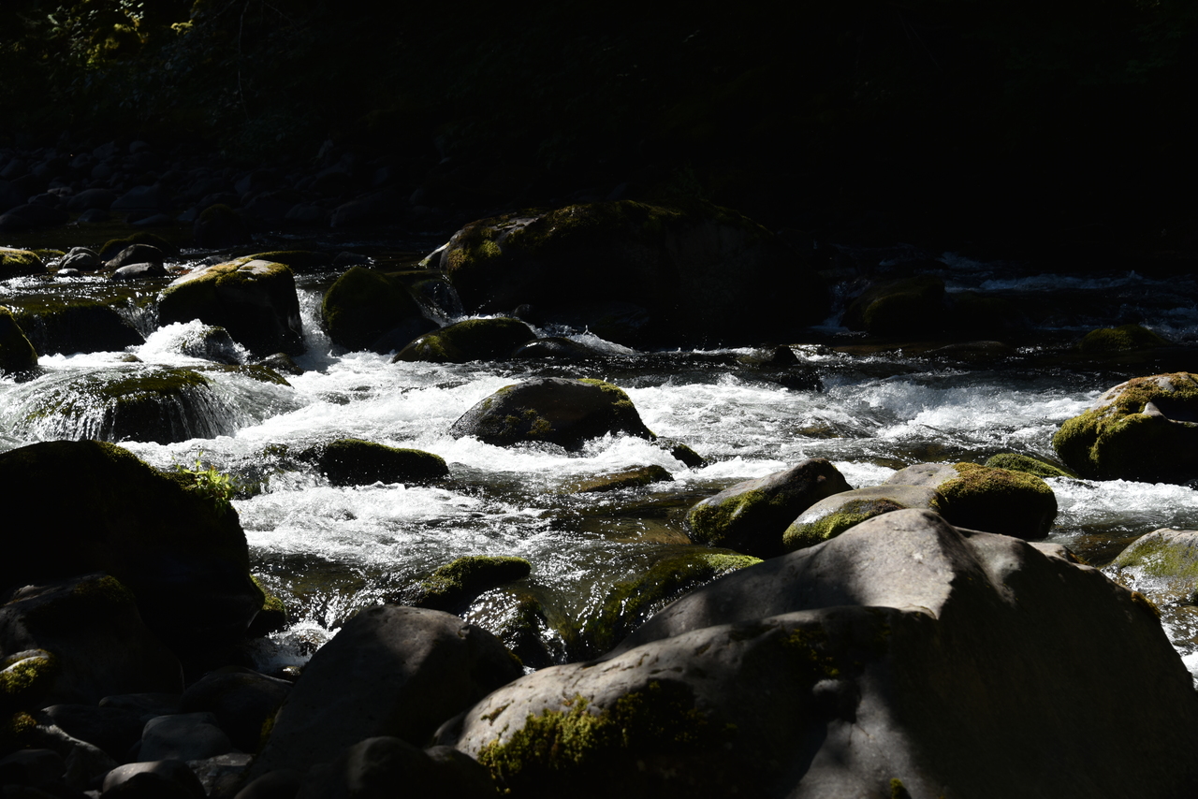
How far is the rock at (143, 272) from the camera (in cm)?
2200.0
